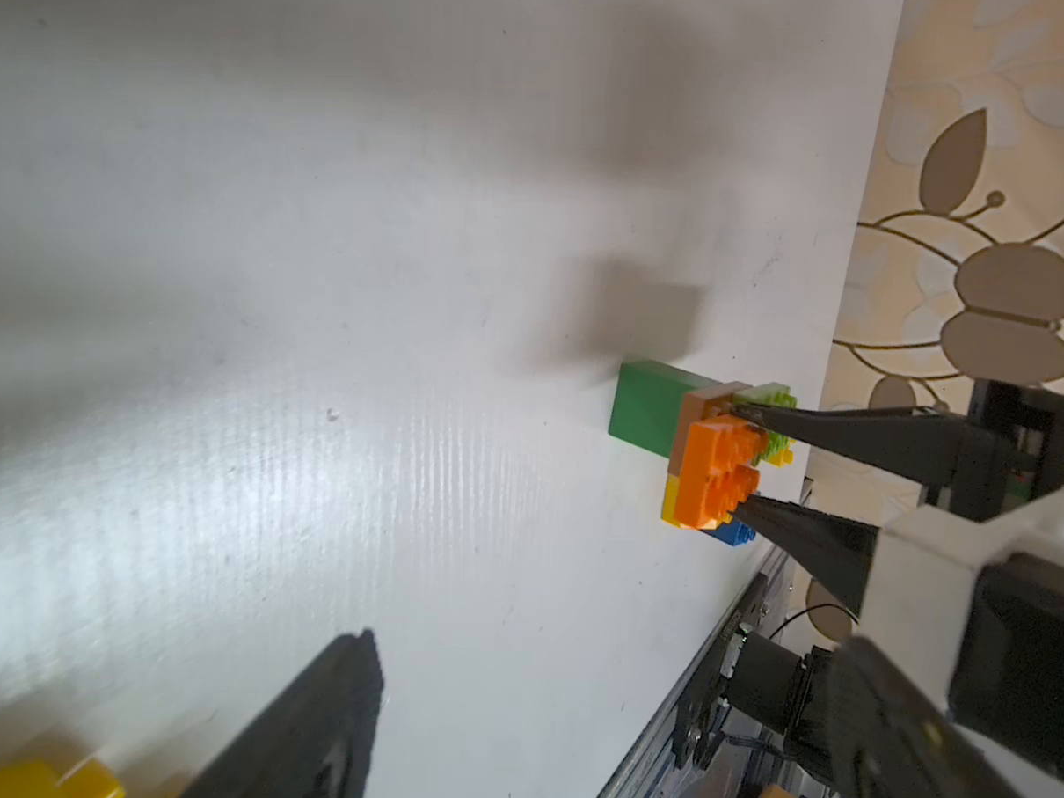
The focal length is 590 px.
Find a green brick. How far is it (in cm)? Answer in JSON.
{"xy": [656, 384], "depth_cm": 26.0}
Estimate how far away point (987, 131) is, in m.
0.644
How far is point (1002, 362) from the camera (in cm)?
66.7
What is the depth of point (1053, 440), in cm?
19.7
